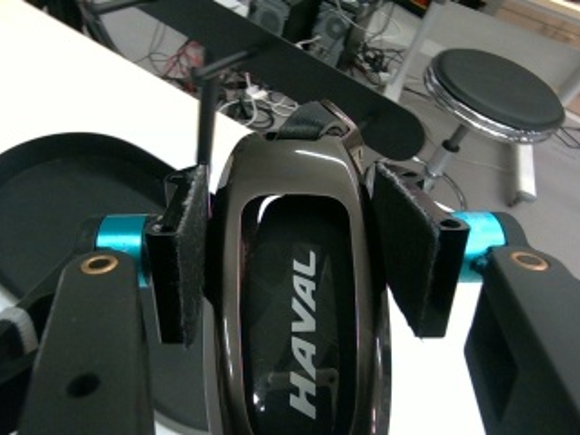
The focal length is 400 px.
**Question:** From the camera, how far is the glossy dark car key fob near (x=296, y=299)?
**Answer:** That's 9.1 centimeters.

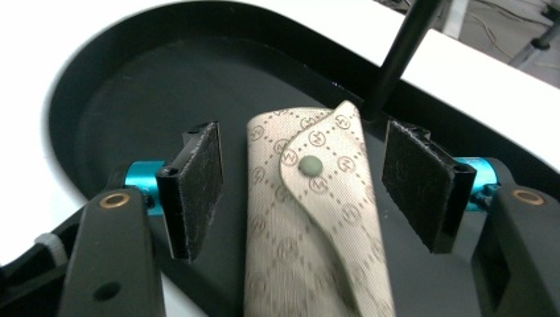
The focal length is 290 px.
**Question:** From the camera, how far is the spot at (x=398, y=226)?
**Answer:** That's 15.1 centimeters.

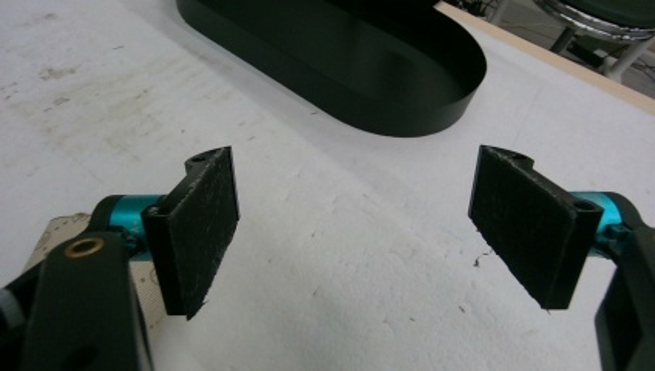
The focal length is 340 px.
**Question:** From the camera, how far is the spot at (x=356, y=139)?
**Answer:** That's 23.8 centimeters.

